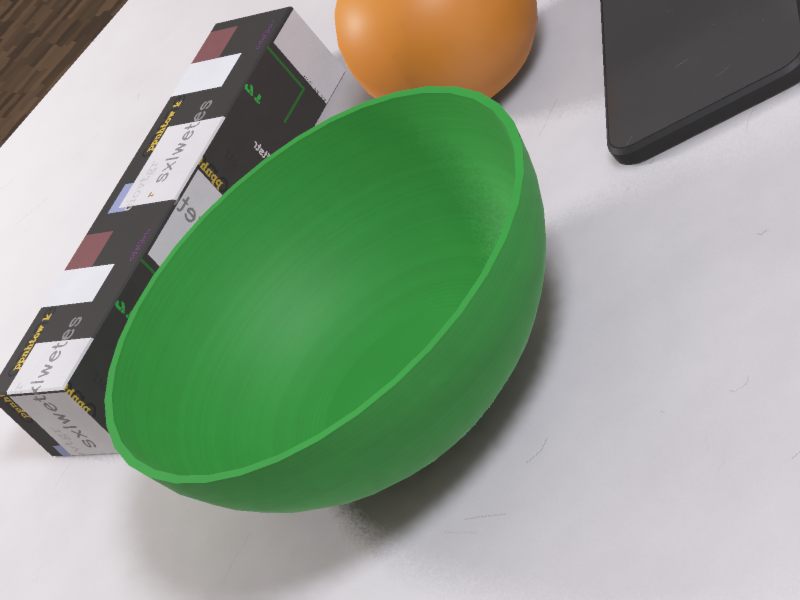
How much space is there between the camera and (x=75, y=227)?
3.428 feet

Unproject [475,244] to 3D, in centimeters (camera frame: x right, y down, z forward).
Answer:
(2.5, -1.9, 82.6)

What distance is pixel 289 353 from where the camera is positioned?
2.783 ft

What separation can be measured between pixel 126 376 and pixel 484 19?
0.182m

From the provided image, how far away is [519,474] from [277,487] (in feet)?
0.247

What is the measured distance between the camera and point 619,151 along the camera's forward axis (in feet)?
2.697

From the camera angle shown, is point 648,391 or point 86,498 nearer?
point 648,391

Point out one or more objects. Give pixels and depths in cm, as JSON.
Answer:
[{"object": "bowl", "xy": [337, 309], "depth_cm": 85.2}]

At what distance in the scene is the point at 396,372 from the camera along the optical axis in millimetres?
820

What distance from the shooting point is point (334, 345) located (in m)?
0.848

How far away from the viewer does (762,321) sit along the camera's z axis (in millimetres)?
730

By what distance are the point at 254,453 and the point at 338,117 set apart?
119mm

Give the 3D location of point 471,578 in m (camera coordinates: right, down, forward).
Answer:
(0.021, 0.083, 0.731)

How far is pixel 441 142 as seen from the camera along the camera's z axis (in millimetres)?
825

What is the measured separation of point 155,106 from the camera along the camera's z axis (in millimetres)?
1077

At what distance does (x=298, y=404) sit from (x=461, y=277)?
0.071 m

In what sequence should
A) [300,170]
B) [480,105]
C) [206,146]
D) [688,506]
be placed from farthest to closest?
[206,146] > [300,170] > [480,105] > [688,506]

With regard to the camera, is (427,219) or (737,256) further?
(427,219)
